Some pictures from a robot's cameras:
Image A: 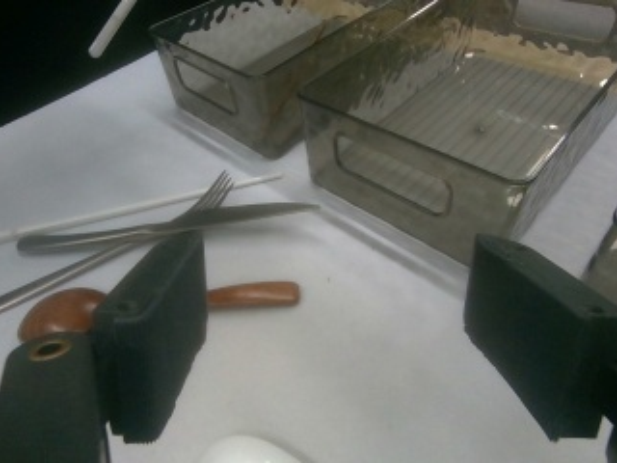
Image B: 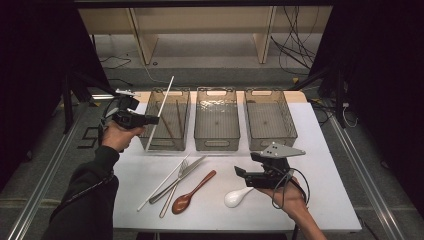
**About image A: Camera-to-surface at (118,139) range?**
Roughly 39.7 cm.

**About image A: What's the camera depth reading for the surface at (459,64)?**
Roughly 41.6 cm.

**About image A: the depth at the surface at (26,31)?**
Roughly 46.5 cm.

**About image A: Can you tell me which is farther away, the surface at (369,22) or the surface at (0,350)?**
The surface at (369,22).

